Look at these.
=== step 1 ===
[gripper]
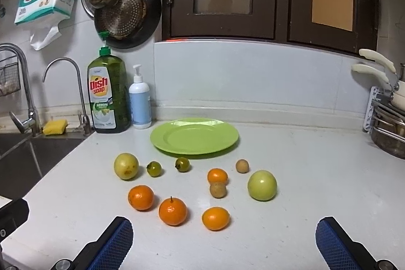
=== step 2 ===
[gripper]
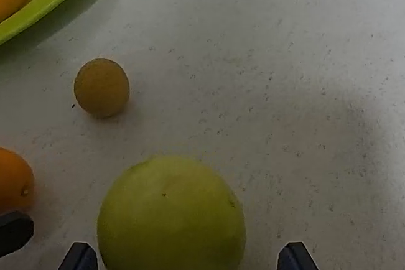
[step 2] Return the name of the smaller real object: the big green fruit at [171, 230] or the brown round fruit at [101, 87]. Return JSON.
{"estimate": "brown round fruit"}
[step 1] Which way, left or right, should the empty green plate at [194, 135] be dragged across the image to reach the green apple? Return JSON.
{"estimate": "right"}
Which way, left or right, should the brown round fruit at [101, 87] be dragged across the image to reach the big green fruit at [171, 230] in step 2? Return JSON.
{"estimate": "right"}
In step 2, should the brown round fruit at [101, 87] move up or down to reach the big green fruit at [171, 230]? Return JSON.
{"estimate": "down"}
